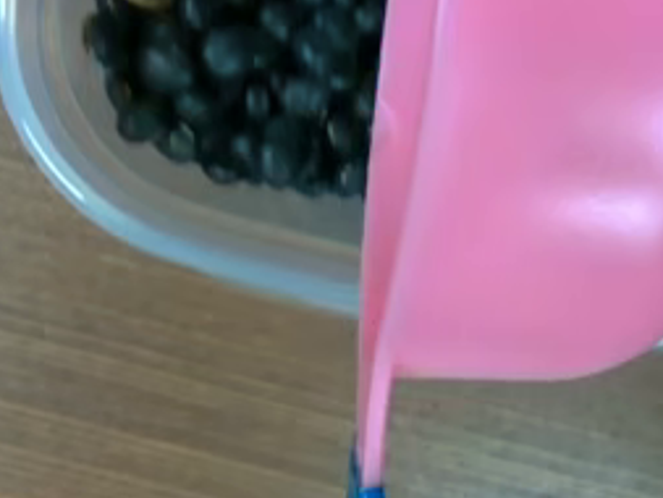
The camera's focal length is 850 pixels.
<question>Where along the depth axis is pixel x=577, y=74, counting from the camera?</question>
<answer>3.2 inches</answer>
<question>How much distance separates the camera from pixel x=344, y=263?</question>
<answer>6.2 inches</answer>
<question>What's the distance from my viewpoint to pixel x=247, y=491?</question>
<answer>9.7 inches</answer>
